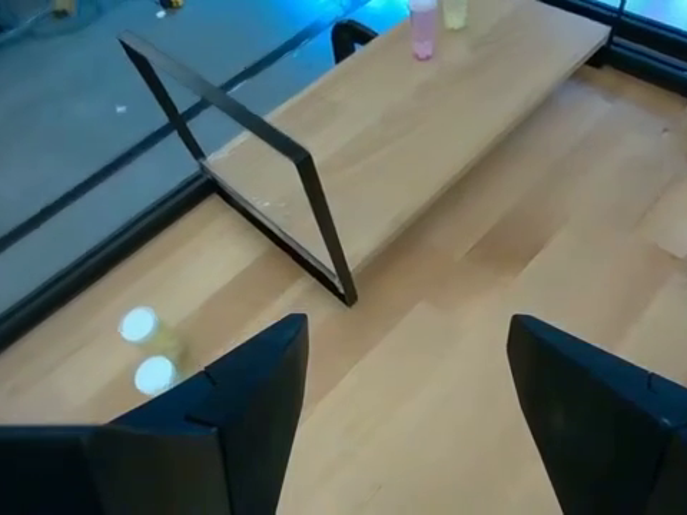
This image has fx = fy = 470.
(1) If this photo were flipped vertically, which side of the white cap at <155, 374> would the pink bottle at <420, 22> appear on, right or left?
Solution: right
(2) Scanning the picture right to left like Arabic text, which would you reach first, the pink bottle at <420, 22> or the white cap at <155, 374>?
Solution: the pink bottle
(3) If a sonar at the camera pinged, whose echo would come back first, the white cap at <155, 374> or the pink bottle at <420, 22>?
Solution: the white cap
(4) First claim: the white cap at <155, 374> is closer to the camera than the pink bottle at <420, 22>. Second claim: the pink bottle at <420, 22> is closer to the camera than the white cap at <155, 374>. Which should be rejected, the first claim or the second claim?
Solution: the second claim
